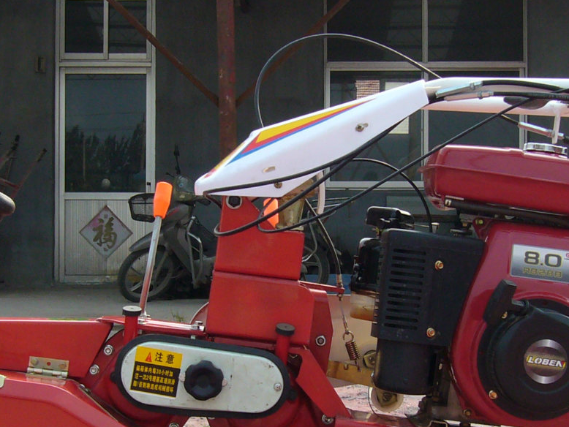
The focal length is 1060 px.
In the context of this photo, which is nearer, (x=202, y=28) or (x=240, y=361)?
(x=240, y=361)

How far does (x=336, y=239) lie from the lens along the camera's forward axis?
12662mm

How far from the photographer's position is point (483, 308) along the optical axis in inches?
112

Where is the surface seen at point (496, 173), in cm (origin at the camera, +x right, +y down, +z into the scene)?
(57, -11, 289)

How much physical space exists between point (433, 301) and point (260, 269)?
50 centimetres

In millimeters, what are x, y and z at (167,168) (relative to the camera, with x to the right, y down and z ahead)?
(-1515, -575, 13799)

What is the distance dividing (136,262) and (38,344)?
853 centimetres

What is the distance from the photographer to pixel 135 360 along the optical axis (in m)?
2.89

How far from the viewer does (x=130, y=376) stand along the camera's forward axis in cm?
289

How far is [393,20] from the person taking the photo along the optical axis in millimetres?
14199

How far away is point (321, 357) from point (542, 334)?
65cm

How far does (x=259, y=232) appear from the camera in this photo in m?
3.00

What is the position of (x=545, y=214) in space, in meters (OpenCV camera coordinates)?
(0.71, 0.01, 2.92)

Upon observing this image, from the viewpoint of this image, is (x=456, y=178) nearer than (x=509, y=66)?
Yes

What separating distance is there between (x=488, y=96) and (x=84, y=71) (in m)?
11.4

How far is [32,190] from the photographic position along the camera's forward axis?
45.0 ft

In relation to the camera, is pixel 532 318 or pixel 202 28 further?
pixel 202 28

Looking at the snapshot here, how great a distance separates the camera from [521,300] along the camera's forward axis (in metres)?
2.84

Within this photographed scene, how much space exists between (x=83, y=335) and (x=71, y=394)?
0.93 ft

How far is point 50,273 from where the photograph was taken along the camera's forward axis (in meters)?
13.7

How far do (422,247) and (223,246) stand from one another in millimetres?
566
